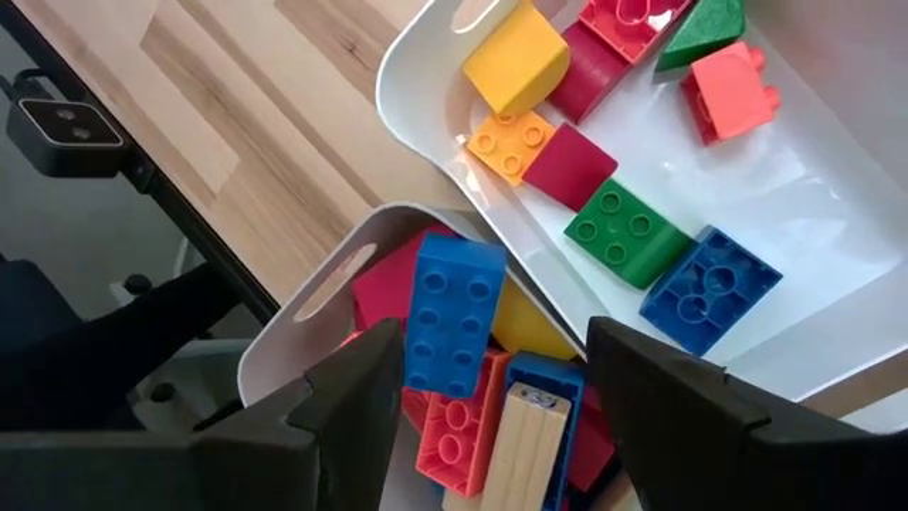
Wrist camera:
Input: Moving your eyes downward from the top of the picture, which do you hit first: the long plain blue block seen at (554, 375) or the blue brick seen at (720, 278)?
1: the blue brick
2: the long plain blue block
Output: 1
Input: With image x growing to the right, if the target is the wooden block seen at (534, 418) and the gripper is at the blue brick seen at (720, 278), is the error (target x minus gripper x) positive or negative?
1: negative
2: positive
Output: 1
Input: To start with the leftmost of the two items in the image, which should the arm pick up, the long plain blue block seen at (554, 375) or the blue brick seen at (720, 278)?
1: the long plain blue block
2: the blue brick
Output: 1
